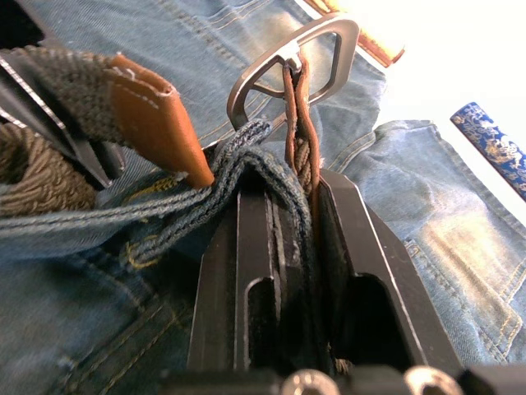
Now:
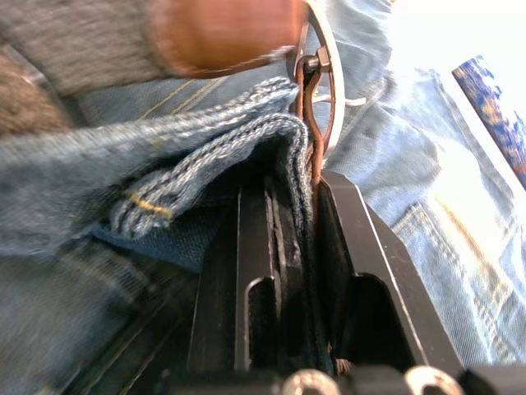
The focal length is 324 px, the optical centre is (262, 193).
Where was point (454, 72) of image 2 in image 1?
[452, 118]
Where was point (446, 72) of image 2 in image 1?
[444, 121]
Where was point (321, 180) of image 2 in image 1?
on the gripper
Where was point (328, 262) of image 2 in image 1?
on the gripper
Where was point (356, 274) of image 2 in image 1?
on the gripper
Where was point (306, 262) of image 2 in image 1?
on the gripper
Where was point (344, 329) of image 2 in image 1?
on the gripper
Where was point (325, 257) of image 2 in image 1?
on the gripper
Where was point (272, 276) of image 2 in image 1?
on the gripper
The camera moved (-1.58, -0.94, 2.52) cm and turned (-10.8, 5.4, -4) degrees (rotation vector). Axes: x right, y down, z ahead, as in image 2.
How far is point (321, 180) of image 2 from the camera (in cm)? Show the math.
Match in image 1: it moves with the camera, so can't triangulate
Estimated depth ≈ 7.7 cm
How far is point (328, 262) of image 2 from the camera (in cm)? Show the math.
Match in image 1: it moves with the camera, so can't triangulate
Estimated depth ≈ 6.7 cm
